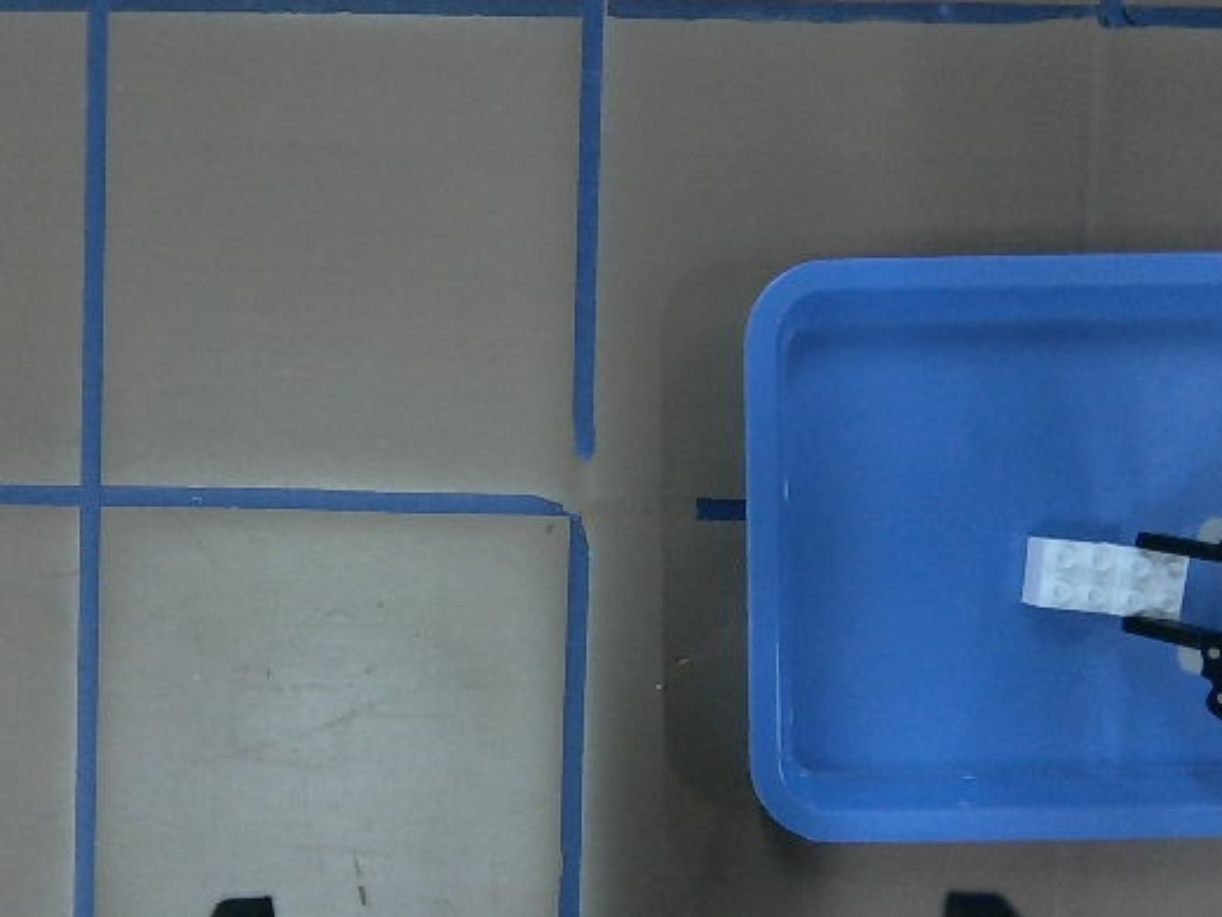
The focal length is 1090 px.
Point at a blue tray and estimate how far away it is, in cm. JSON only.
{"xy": [955, 406], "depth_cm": 52.5}
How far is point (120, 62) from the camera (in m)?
0.53
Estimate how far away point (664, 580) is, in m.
0.53
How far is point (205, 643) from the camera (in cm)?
54.1
